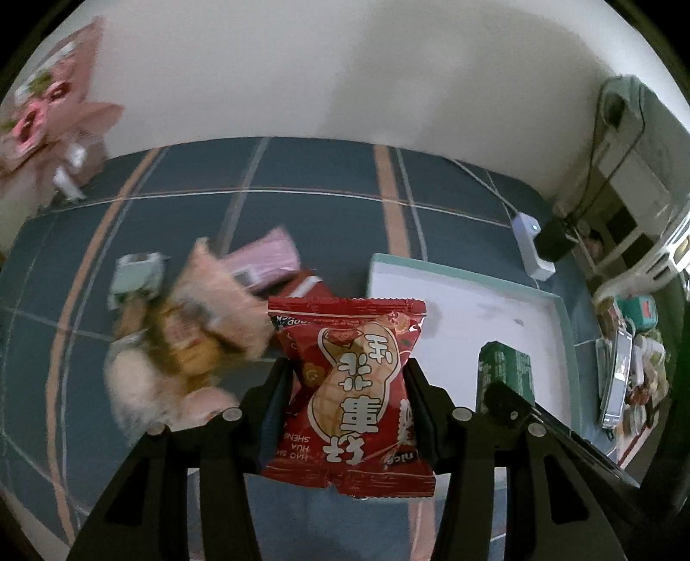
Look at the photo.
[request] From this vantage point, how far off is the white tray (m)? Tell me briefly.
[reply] Measured from the camera, the white tray is 0.307 m away.
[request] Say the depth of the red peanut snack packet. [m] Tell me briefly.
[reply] The camera sees the red peanut snack packet at a depth of 0.090 m.
